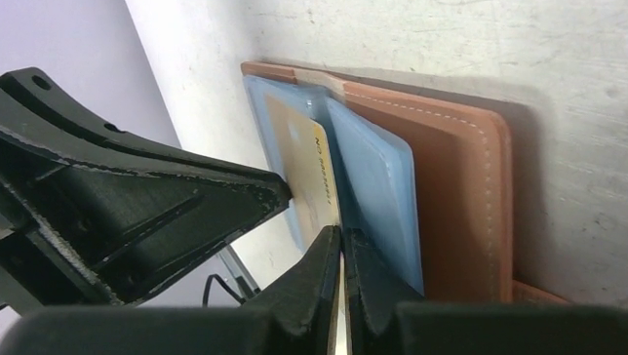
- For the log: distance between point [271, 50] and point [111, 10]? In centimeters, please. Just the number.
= 54.0
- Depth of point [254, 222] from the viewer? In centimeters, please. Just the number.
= 19.0
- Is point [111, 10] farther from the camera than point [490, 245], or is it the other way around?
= point [111, 10]
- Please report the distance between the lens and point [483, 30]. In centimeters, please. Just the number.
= 7.9
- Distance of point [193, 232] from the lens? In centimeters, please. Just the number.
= 18.7
